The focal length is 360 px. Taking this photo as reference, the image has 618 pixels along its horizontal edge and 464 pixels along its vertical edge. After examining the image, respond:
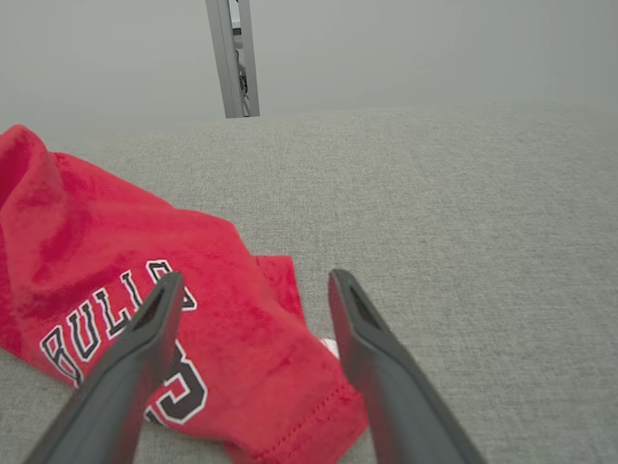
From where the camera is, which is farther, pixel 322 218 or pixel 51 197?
pixel 322 218

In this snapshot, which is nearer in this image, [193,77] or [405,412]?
[405,412]

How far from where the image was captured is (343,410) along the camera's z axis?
0.12 meters

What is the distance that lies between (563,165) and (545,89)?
1.664ft

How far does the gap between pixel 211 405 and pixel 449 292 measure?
126mm

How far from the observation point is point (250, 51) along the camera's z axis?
61.9cm

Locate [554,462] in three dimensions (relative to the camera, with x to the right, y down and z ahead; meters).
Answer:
(0.084, 0.079, 0.130)

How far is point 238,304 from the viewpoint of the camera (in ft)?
0.42

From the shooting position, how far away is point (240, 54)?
0.63 meters

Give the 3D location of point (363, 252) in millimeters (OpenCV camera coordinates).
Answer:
(29, 11, 203)

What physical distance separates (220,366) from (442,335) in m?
0.10

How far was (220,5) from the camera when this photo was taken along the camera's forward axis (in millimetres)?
573

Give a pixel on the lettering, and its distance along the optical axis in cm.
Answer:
(106,322), 11.9 cm

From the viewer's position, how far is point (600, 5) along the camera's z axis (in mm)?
613

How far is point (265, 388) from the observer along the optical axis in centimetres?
11.5

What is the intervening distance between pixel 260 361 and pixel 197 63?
0.63m

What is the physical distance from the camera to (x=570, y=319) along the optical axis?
175mm

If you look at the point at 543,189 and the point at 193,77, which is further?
the point at 193,77
